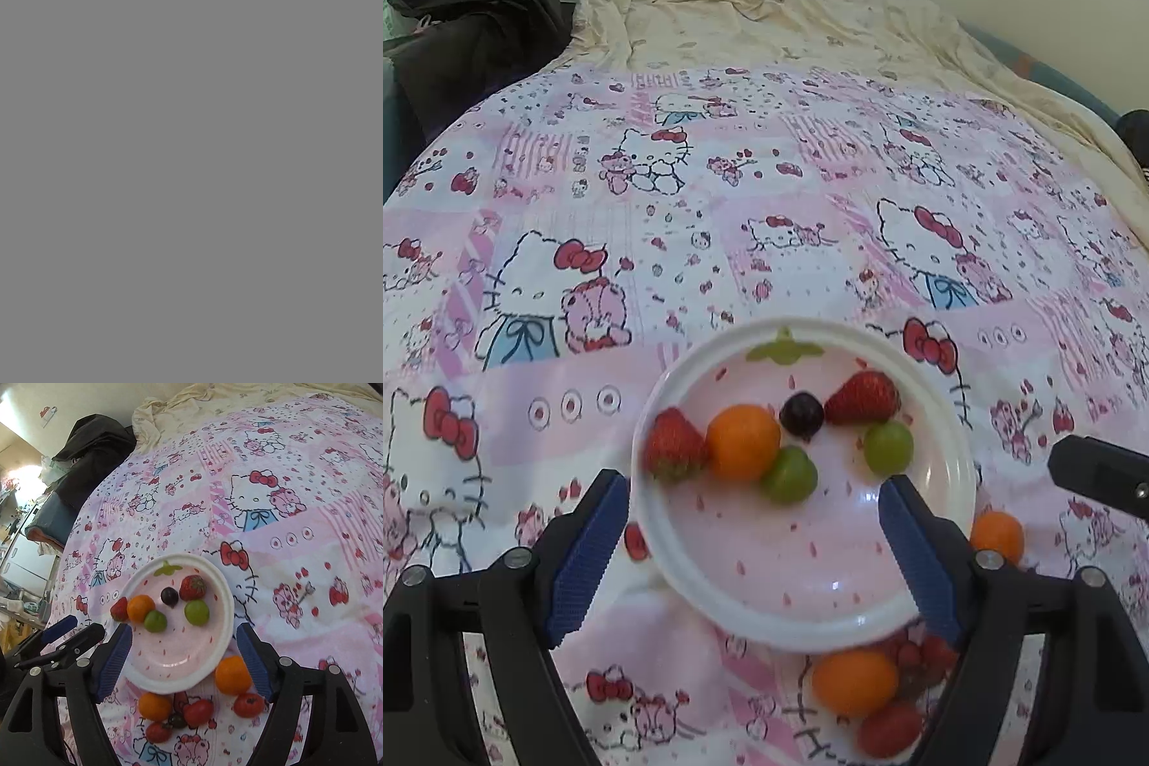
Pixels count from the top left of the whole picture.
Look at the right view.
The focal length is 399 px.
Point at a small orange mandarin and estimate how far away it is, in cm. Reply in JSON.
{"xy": [744, 441], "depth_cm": 19.7}
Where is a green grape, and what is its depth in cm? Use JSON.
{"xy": [790, 474], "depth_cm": 20.2}
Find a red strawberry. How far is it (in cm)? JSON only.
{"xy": [673, 444], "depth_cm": 18.6}
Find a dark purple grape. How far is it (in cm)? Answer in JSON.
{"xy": [802, 414], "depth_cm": 23.5}
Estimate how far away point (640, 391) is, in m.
0.23
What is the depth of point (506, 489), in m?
0.19
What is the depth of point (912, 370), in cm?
25.0
